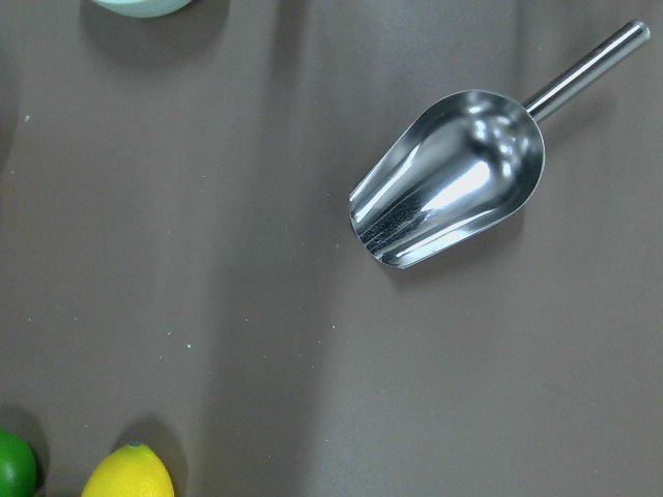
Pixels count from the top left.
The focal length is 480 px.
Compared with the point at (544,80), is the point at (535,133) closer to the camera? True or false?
True
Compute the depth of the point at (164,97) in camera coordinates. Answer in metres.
0.406
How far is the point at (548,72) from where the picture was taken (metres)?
0.376
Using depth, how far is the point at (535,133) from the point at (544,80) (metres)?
0.082
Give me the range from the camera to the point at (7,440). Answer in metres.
0.381
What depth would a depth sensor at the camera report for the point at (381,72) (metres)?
0.389
